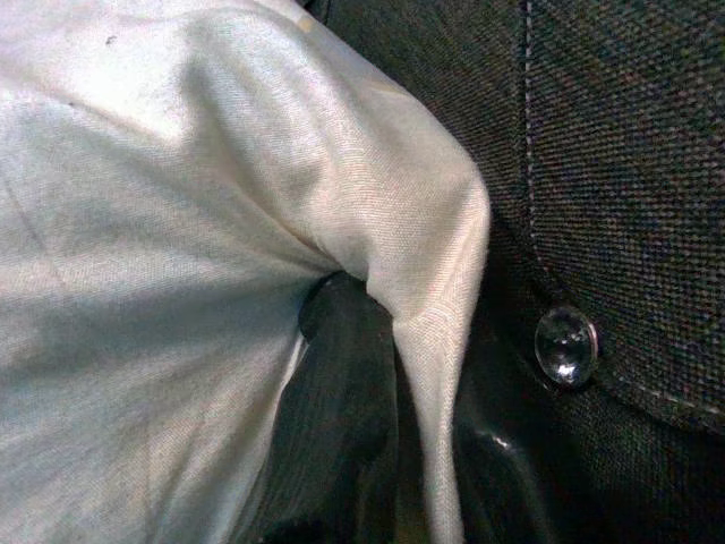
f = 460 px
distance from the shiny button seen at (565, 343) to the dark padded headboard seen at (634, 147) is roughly 3 centimetres
